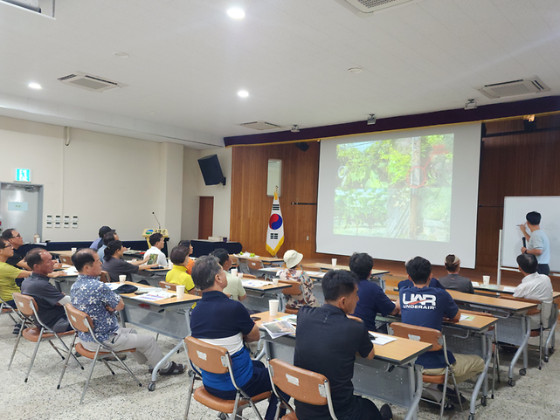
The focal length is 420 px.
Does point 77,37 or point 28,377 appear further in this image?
point 77,37

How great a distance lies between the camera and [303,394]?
205cm

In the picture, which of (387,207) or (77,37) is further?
(387,207)

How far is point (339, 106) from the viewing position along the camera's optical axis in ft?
26.5

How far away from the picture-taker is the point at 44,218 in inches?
380

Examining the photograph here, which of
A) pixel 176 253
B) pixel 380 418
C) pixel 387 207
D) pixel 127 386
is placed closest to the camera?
pixel 380 418

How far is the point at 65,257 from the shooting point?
7.26 m

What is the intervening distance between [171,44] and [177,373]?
12.9ft

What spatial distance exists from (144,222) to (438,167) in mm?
7688

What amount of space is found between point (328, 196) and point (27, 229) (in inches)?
270

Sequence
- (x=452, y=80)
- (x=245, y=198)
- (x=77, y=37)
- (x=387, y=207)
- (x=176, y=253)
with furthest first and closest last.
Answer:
(x=245, y=198), (x=387, y=207), (x=452, y=80), (x=77, y=37), (x=176, y=253)

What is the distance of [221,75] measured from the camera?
6546mm

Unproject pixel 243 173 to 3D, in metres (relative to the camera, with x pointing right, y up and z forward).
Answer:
(-0.98, 0.98, 11.40)

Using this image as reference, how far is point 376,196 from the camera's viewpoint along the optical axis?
902 cm

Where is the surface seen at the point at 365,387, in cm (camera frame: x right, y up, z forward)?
(58, -120, 284)

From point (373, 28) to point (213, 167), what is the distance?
7824 millimetres

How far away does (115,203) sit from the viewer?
11001mm

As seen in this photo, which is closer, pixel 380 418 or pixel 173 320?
pixel 380 418

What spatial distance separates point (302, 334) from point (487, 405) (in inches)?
86.3

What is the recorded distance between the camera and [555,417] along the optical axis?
3.18 m

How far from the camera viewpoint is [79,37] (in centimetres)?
529

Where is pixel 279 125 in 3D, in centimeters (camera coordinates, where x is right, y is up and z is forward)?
(-2, 197, 997)

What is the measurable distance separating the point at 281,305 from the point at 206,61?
3.54 m
